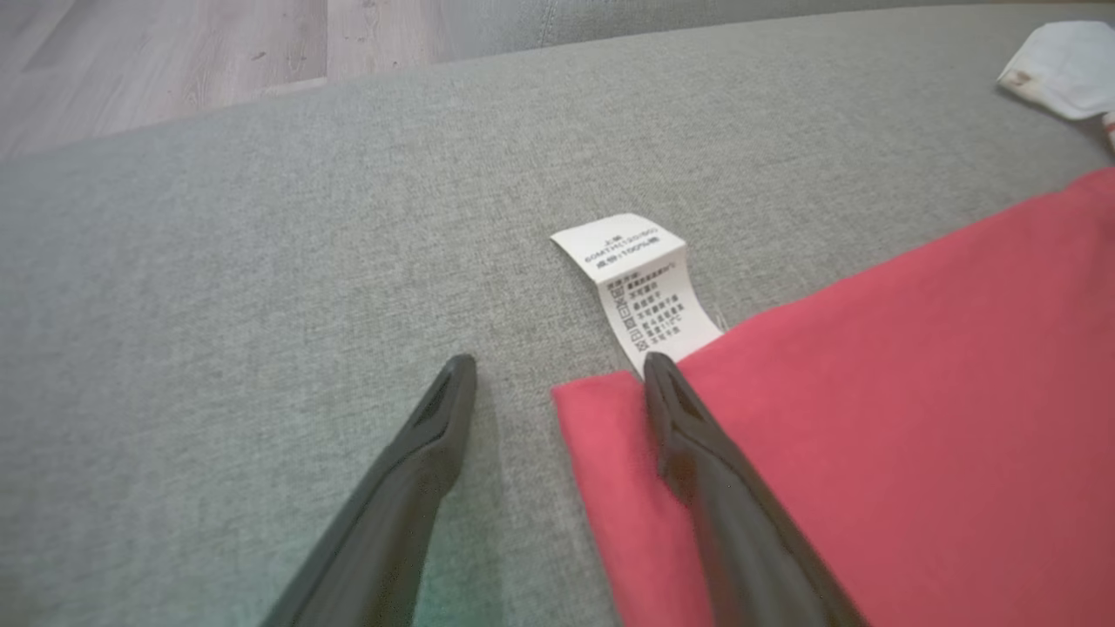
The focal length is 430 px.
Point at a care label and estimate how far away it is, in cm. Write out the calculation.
Location: (640, 287)
Opposite edges: (602, 307), (687, 253)
Apparent size = sqrt((687 - 602)**2 + (307 - 253)**2) = 101 px
True size ~ 2.9 cm
Depth = focal length * true size / apparent size = 430 * 2.9 / 101 = 12.3 cm
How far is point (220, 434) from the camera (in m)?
0.104
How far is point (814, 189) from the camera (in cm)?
14.4
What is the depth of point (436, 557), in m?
0.090
